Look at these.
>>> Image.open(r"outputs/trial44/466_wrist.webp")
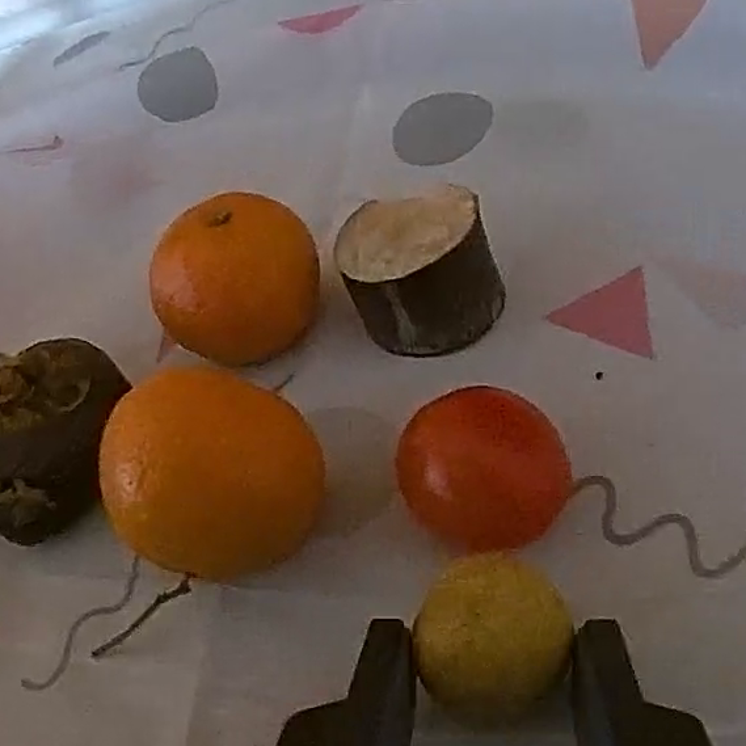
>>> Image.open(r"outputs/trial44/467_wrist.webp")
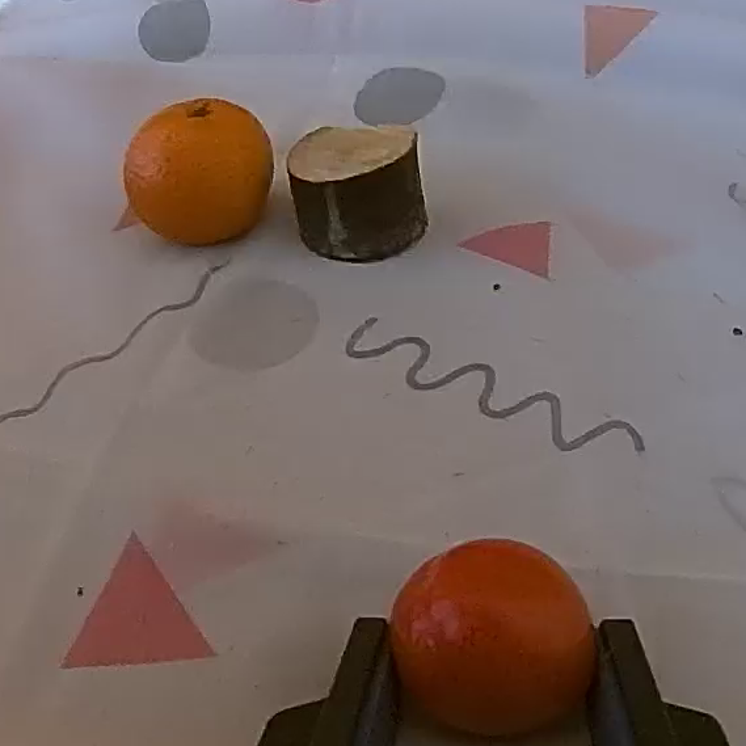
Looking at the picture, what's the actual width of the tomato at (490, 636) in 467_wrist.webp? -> The tomato at (490, 636) in 467_wrist.webp: about 28 mm.
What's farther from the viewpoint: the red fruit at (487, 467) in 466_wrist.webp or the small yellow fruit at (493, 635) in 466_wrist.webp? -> The red fruit, by depth.
